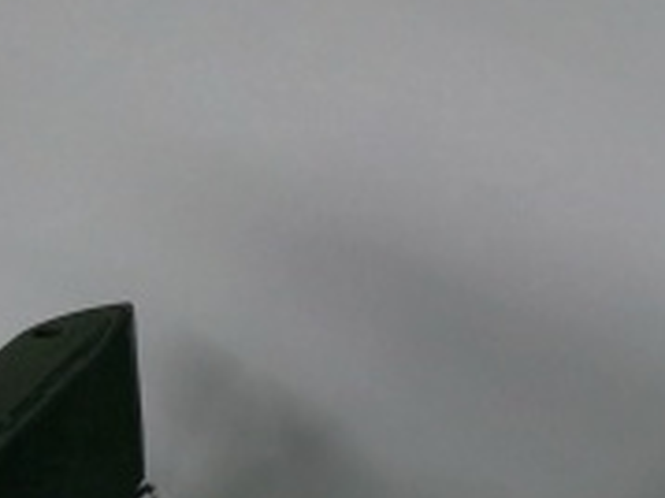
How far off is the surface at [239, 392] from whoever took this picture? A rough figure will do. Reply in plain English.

The camera sees the surface at [239, 392] at a depth of 13 cm.

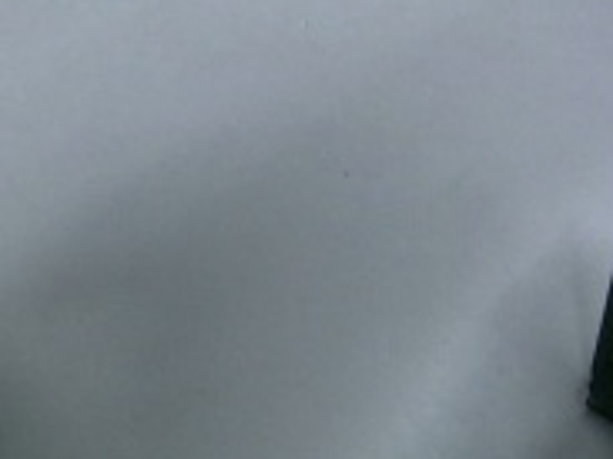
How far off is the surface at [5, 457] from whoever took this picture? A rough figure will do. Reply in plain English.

The camera sees the surface at [5, 457] at a depth of 11 cm.

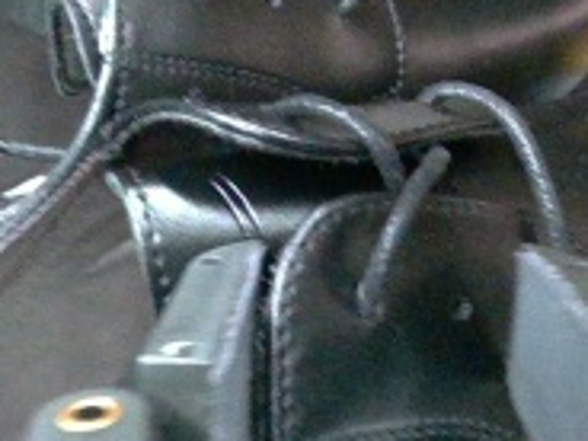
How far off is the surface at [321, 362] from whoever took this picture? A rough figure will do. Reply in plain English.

The camera sees the surface at [321, 362] at a depth of 9 cm.

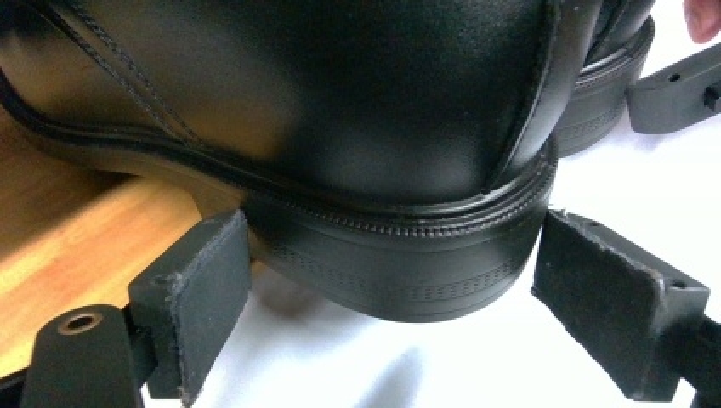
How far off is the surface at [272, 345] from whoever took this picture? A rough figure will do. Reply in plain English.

The camera sees the surface at [272, 345] at a depth of 13 cm.

